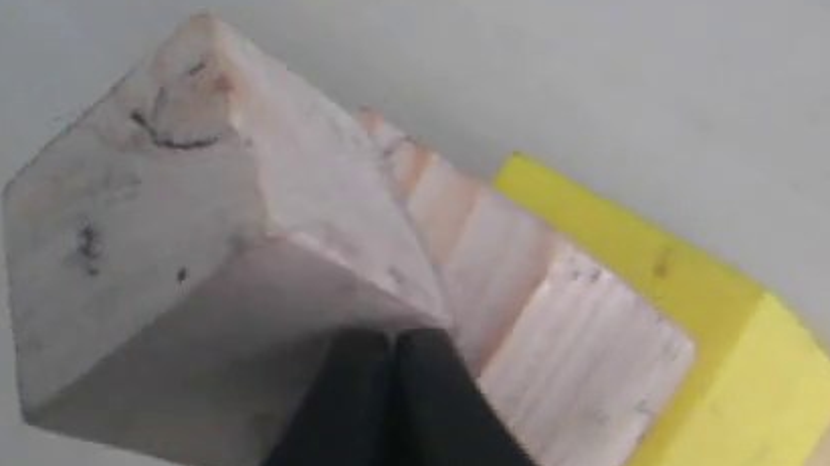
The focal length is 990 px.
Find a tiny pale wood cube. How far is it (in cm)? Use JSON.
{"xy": [215, 218], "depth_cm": 11.1}
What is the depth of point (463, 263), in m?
0.14
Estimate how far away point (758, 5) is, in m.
0.34
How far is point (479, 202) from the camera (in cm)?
14.1
